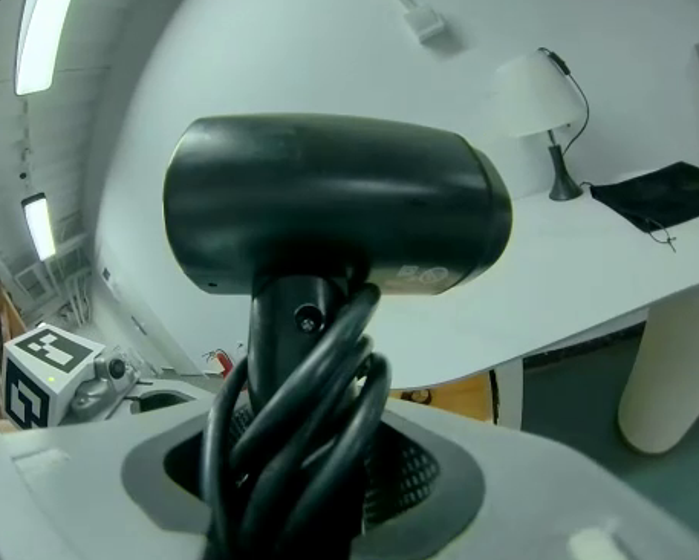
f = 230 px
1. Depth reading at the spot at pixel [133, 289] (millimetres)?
Roughly 1949mm from the viewpoint.
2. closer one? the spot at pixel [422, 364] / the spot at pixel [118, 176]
I'd say the spot at pixel [422, 364].
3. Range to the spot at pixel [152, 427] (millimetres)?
Depth: 52mm.
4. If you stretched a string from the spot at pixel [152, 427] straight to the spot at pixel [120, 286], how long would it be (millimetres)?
Looks like 3553mm.
